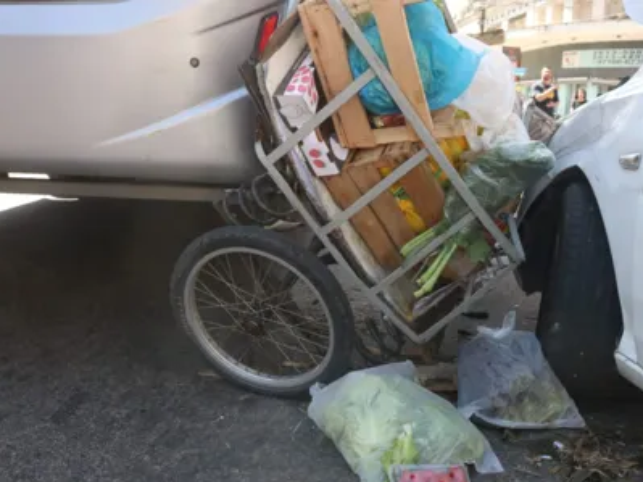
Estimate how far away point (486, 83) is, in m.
2.625
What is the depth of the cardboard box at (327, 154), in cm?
261.7
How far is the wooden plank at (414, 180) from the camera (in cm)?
269.5
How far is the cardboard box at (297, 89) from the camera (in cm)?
249.8
